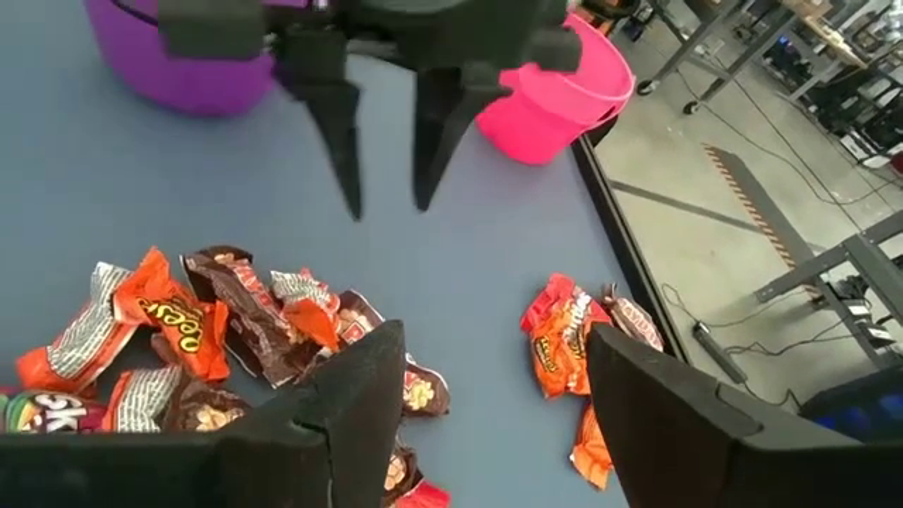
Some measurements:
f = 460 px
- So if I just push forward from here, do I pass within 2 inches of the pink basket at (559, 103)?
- no
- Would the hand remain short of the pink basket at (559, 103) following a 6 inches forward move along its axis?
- yes
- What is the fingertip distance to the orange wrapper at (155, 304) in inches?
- About 8 inches from the orange wrapper at (155, 304).
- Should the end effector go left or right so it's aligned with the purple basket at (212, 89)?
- Left!
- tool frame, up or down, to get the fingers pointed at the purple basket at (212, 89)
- The gripper should go up.
